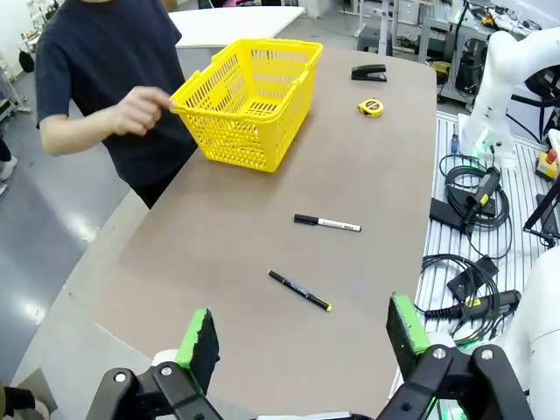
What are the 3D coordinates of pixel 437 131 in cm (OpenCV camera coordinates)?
(55.8, -28.4, 99.1)

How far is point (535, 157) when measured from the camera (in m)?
0.882

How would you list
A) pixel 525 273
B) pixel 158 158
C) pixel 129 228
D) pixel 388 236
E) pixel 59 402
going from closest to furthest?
pixel 388 236, pixel 525 273, pixel 158 158, pixel 59 402, pixel 129 228

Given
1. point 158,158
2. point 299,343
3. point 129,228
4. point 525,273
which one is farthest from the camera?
point 129,228

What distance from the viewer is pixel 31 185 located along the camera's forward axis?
224.1 centimetres

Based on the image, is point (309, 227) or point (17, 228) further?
point (17, 228)

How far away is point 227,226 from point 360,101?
548mm

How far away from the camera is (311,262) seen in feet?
1.934

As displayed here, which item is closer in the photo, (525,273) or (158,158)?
(525,273)

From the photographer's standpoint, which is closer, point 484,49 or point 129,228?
point 129,228

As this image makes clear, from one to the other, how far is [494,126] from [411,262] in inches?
24.95

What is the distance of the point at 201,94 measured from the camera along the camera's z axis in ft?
2.329

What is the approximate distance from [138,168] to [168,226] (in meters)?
0.324

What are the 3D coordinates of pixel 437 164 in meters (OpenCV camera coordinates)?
(0.499, -0.153, 0.901)

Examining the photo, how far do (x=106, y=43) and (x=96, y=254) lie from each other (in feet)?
4.836

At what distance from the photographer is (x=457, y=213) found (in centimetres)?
77.1

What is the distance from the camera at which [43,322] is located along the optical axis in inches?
57.23

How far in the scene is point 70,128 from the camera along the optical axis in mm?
548

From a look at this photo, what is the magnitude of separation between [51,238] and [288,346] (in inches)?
84.30

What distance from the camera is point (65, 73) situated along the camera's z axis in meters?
0.572

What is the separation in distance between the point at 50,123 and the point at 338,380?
2.511ft

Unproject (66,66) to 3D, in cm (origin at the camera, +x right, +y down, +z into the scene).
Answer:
(-49.8, -34.5, 57.0)

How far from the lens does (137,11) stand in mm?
628
